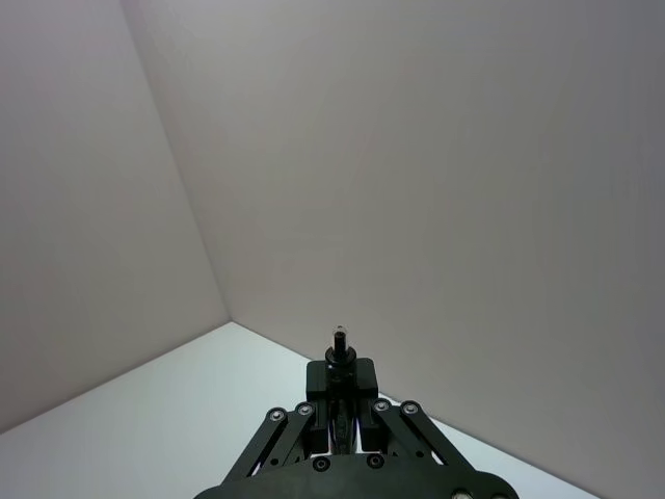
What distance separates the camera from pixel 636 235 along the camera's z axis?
264 millimetres

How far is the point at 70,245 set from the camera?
2.415 ft

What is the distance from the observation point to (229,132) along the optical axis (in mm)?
626

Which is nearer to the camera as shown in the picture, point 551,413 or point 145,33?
point 551,413

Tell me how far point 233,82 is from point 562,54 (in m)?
0.430

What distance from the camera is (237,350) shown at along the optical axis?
0.793 meters

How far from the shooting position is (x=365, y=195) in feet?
1.487

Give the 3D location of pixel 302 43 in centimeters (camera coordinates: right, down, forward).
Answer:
(-3.0, -22.0, 43.3)

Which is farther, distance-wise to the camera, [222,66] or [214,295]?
[214,295]

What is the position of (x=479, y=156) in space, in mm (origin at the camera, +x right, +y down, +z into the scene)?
(120, -76, 330)

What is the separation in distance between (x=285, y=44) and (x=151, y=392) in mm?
615

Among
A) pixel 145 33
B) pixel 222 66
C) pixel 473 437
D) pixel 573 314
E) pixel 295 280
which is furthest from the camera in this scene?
pixel 145 33

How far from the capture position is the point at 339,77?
16.25 inches

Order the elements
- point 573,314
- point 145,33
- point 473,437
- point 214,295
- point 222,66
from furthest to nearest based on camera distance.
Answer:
1. point 214,295
2. point 145,33
3. point 222,66
4. point 473,437
5. point 573,314

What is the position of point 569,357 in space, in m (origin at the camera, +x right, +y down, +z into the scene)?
(0.197, 0.088, 0.334)

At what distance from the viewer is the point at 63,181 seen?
71.8 cm

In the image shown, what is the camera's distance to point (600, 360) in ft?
1.036

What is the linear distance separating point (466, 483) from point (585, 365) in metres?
0.293

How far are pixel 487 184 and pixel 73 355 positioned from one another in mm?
788

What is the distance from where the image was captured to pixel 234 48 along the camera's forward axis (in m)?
0.530

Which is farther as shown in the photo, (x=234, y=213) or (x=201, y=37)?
(x=234, y=213)

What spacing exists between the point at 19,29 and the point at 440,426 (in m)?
0.866

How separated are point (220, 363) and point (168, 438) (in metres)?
0.183
